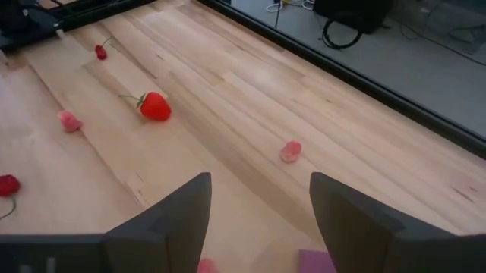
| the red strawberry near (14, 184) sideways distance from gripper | Left: 28.1 centimeters |
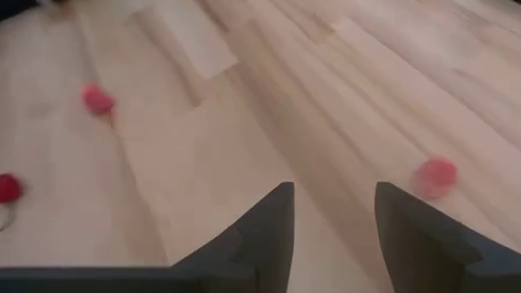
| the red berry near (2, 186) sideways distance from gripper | Left: 26.7 centimeters |
